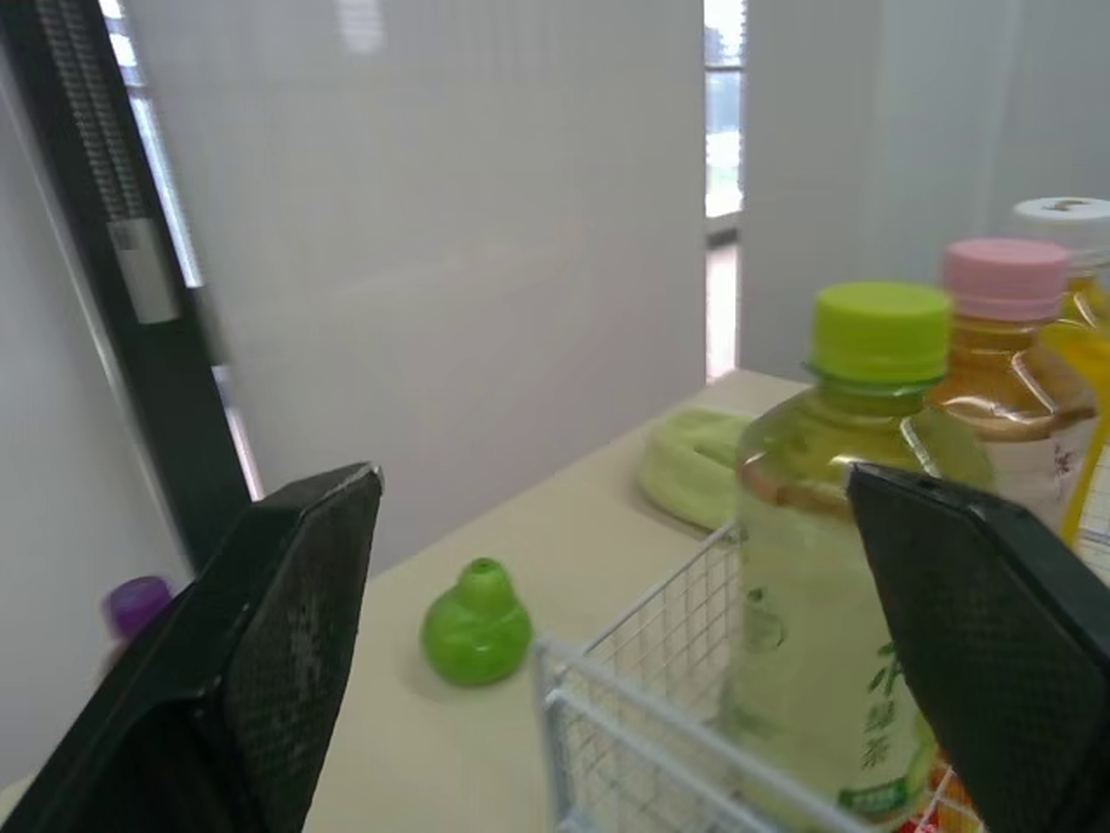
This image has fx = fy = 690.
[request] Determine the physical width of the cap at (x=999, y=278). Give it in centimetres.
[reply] Approximately 3.1 centimetres.
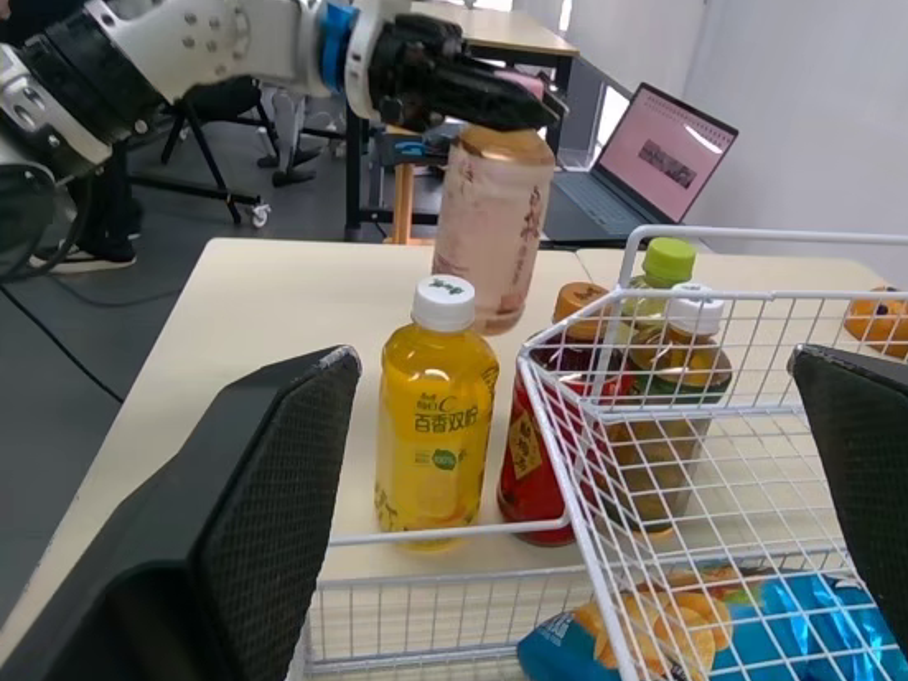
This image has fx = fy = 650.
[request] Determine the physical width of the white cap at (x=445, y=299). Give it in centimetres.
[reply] Approximately 2.8 centimetres.
